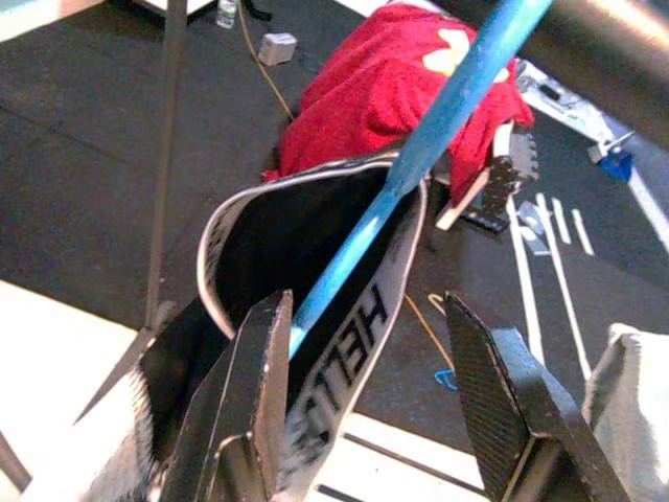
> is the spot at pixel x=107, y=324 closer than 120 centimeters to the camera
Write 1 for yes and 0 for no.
1
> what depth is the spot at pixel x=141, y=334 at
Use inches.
Its depth is about 31.0 inches.
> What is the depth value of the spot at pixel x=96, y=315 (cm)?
Around 91.0 centimeters.
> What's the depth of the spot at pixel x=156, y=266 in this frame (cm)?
The depth is 67.2 centimeters.
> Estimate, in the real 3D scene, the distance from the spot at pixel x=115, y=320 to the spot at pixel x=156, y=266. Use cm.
Best guess: 34.2 centimeters.
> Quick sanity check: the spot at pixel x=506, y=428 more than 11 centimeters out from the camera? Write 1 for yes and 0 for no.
0
